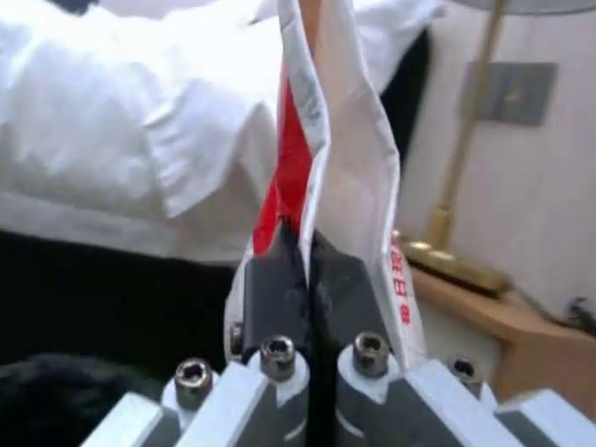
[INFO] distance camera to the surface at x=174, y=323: 73.6 centimeters
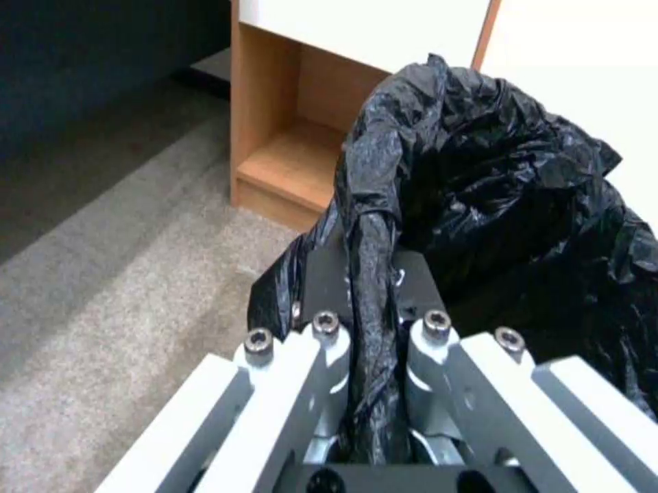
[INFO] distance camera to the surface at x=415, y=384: 8.7 centimeters
